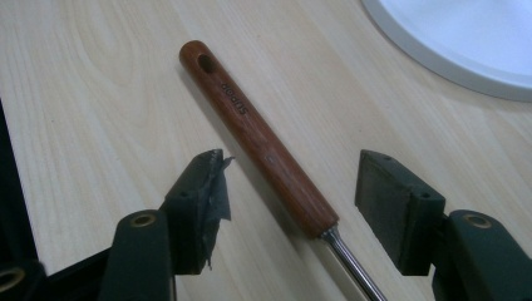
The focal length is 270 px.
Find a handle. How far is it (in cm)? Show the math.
Location: (257, 142)
Edges: (242, 148), (269, 128)
Size in pixels = sqrt((269 - 242)^2 + (148 - 128)^2) = 34 px
Real size: about 1.7 cm
Distance = focal length * real size / size in pixels = 270 * 1.7 / 34 = 13.5 cm
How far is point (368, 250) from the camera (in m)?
0.135
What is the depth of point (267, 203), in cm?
14.0
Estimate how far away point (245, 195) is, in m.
0.140
